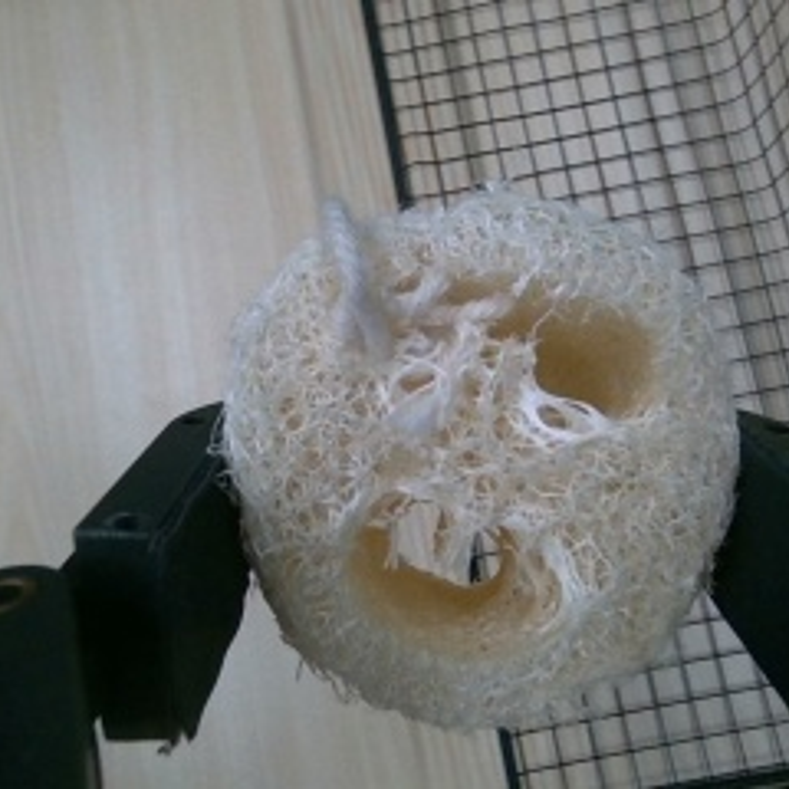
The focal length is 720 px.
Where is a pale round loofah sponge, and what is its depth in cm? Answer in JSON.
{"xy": [478, 406], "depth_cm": 7.7}
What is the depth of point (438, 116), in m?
0.29
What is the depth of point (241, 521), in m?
0.08
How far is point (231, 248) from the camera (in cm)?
29.2
